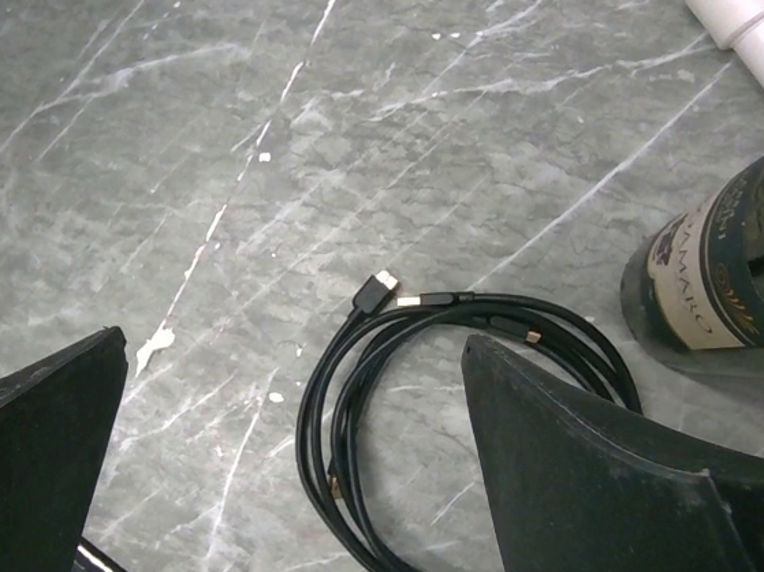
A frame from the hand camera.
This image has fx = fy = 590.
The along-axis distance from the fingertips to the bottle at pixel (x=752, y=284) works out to 1.8 cm.
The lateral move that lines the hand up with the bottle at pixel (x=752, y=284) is 12.4 cm to the right.
